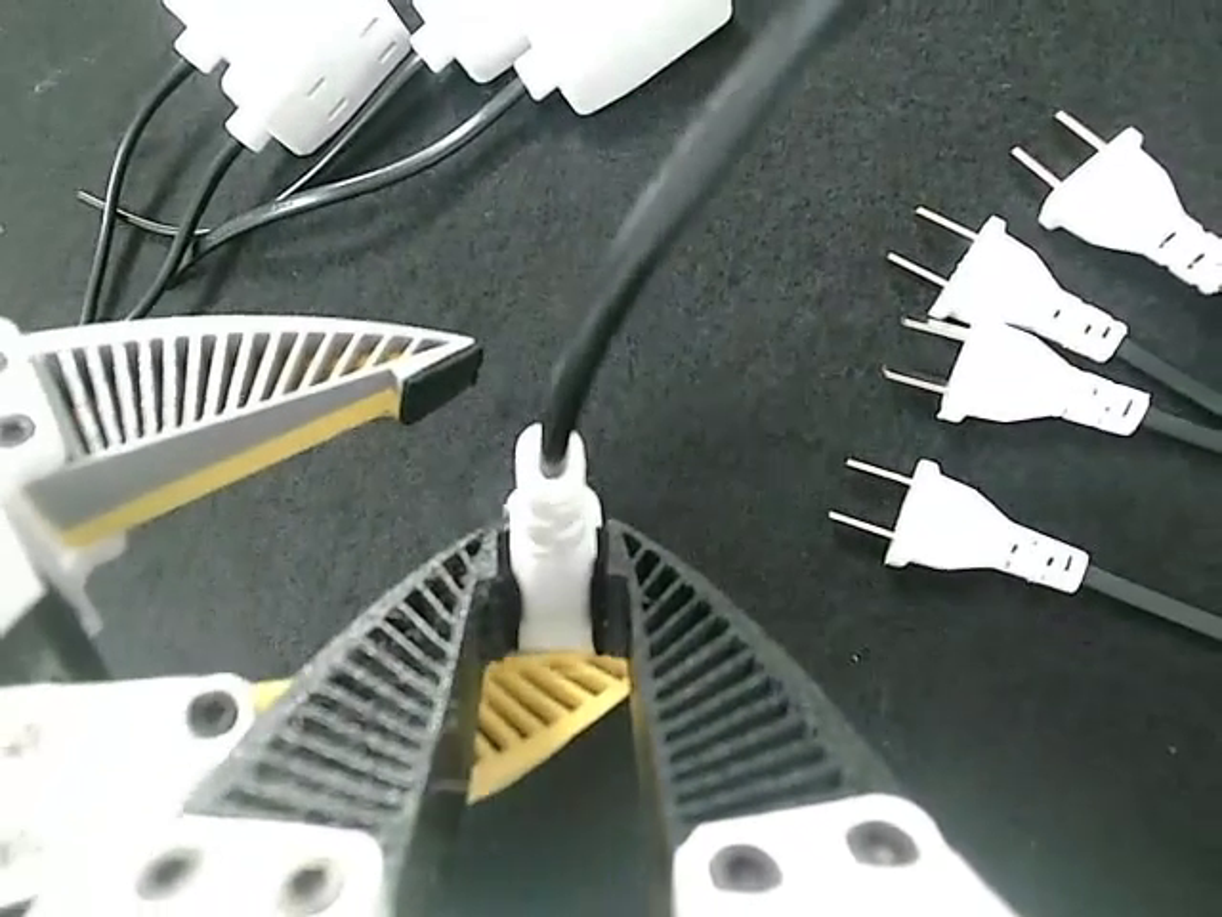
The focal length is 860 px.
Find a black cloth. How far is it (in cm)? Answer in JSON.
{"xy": [1045, 717], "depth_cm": 18.0}
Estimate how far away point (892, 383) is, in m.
0.195
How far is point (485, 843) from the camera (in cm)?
20.0
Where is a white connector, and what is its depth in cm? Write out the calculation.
Location: (1117, 201)
Edges: (1105, 248), (1144, 152)
Size in pixels = sqrt((1144 - 1105)^2 + (248 - 152)^2) = 104 px
Actual size ≈ 2.2 cm
Depth = focal length * actual size / size in pixels = 860 * 2.2 / 104 = 18.2 cm
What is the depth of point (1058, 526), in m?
0.185
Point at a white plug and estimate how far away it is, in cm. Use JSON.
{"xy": [948, 530], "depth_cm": 18.5}
